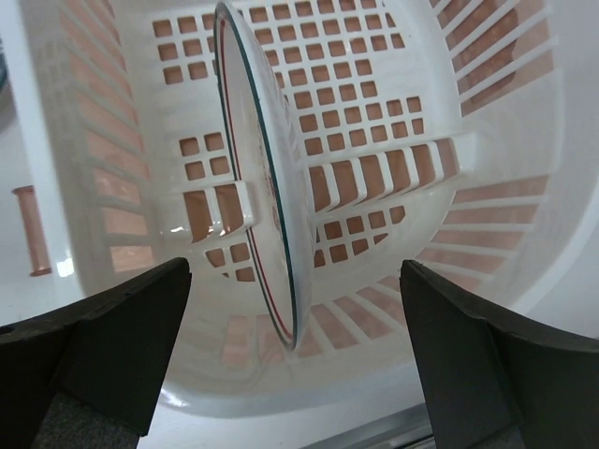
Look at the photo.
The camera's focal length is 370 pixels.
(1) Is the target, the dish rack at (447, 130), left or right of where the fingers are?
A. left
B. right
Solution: B. right
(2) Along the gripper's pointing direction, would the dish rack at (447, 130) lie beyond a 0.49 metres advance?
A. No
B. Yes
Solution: A. No
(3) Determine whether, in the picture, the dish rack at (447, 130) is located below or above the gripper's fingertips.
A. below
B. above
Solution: B. above
